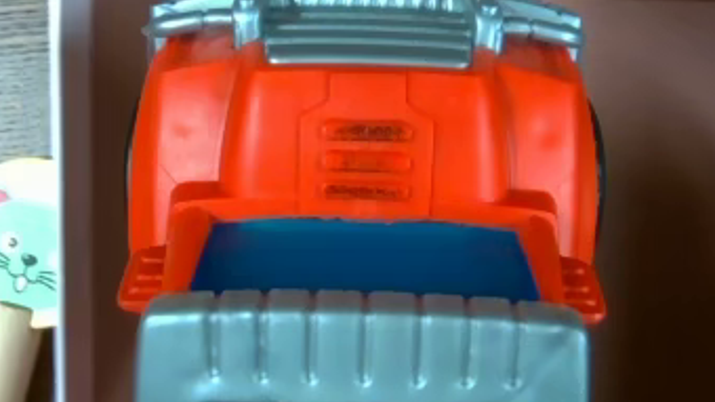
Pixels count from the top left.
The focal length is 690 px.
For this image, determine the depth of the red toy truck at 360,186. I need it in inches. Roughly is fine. 3 inches
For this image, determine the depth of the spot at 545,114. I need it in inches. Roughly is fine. 3 inches
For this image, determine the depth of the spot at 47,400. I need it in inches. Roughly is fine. 8 inches
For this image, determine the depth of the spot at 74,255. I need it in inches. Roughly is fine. 5 inches
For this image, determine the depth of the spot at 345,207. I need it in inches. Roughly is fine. 3 inches
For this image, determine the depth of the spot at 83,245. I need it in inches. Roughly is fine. 5 inches
